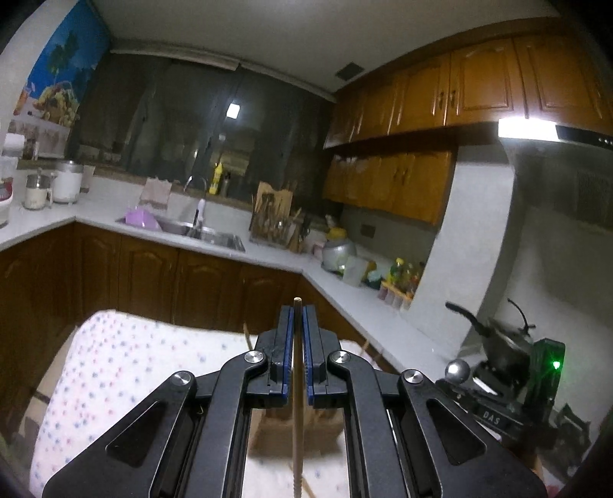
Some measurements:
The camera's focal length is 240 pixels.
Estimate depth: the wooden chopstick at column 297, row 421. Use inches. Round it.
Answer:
Its depth is about 4in.
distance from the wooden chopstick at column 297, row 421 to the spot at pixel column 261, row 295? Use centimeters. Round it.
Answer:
Close to 130cm.
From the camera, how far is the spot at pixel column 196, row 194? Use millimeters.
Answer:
1613mm from the camera.
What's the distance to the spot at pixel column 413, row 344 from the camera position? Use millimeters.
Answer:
It's about 755mm away.
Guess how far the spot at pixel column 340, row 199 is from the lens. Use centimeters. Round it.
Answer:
173cm.
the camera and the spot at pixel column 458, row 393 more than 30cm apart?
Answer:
No.
